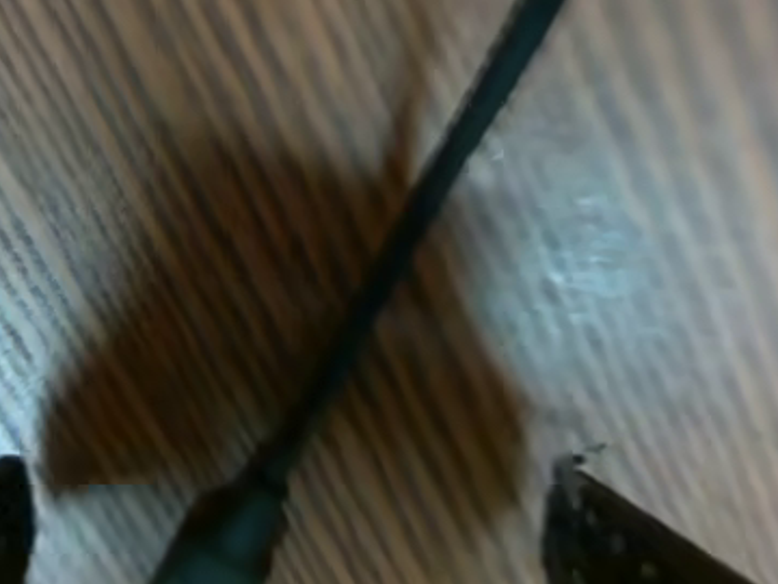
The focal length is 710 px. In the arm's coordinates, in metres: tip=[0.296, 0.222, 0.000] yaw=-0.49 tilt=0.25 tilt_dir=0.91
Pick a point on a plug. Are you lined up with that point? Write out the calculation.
Plug: pixel (215, 559)
Spot straight below the gripper: (289, 475)
Offset right in the image ≈ -0.011 m
Offset up in the image ≈ -0.009 m
Image right, in the arm's axes = (cos(yaw), sin(yaw)) = (cos(-0.49), sin(-0.49)) = (0.882, -0.471)
Image up, in the arm's axes = (-sin(yaw), cos(yaw)) = (0.471, 0.882)
Move = offset right × image right + offset up × image up = -0.011 × (0.882, -0.471) + (-0.009) × (0.471, 0.882) = (-0.014, -0.003) m
Target = tip + move = (0.296, 0.222) + (-0.014, -0.003) = (0.282, 0.219) m
Distance to move = √((-0.014)² + (-0.003)²) = 0.014 m
Lined up (within 0.02 m)? 0.014 < 0.02, so yes
